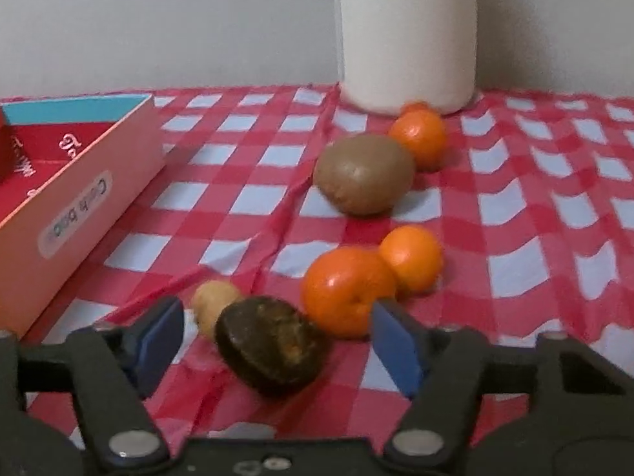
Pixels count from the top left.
Moving the dark wrinkled fruit @ <274, 352> and the kiwi only sideways so that one eclipses the other as seen from the camera, which gets eclipsed, the dark wrinkled fruit @ <274, 352> or the kiwi? -> The kiwi
Does `assert z(the dark wrinkled fruit @ <274, 352>) <= z(the kiwi)` pass, with z the distance along the camera's optical axis? -> Yes
If the wrist turned the camera toward the box @ <32, 206>, would it be turning left or right? -> Left
